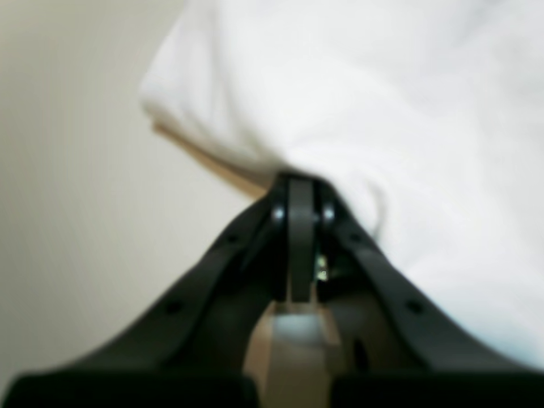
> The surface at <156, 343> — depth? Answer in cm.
5.6 centimeters
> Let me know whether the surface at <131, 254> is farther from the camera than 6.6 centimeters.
Yes
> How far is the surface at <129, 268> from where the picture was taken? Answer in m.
0.157 meters
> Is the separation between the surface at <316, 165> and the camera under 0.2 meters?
Yes
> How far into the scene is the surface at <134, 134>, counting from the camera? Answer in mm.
154 millimeters
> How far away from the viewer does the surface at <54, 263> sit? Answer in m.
0.173 meters
